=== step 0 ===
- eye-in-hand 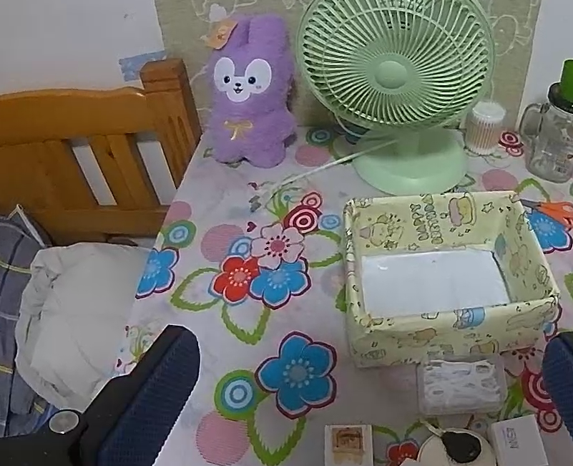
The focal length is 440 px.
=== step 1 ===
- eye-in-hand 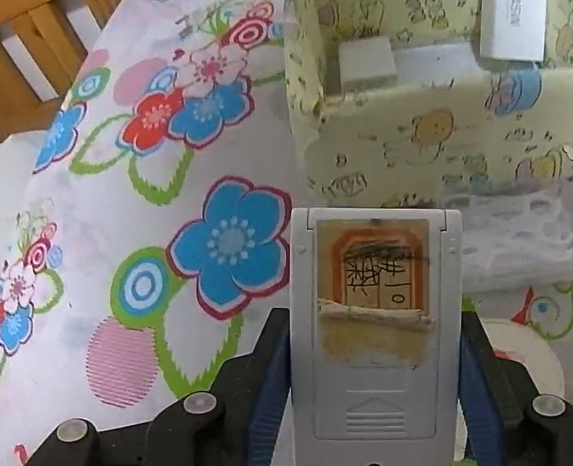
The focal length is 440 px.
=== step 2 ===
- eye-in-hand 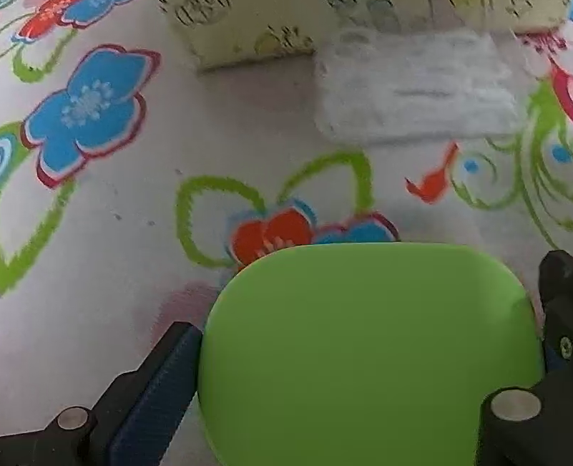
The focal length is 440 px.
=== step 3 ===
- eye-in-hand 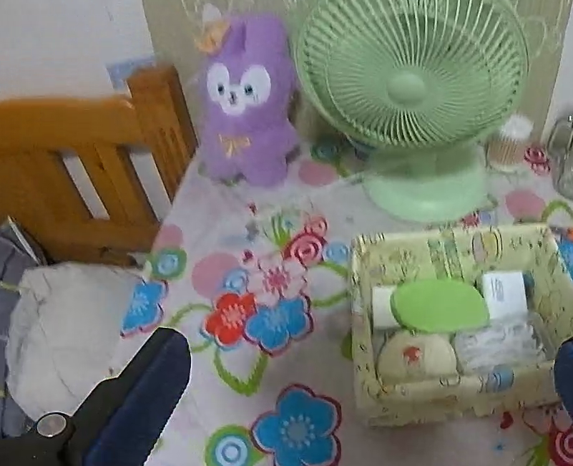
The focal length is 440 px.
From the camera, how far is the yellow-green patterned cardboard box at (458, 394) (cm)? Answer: 29.2 centimeters
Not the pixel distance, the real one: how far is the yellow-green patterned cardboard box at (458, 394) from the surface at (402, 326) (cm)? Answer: 10.3 centimeters
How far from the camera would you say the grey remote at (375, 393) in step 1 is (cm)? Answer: 10.2 centimeters
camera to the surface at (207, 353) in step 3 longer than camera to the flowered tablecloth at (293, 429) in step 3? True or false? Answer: true
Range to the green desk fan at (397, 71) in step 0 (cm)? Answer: 41.6 centimeters
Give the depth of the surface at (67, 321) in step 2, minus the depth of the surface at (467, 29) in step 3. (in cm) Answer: -14.7 centimeters
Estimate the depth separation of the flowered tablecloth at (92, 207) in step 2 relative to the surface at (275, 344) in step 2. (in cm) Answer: 6.7 centimeters
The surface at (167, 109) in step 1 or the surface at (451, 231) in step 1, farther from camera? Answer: the surface at (167, 109) in step 1
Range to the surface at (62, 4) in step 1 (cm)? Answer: 56.4 centimeters
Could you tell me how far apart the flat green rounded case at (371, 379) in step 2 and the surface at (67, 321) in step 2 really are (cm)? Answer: 11.7 centimeters
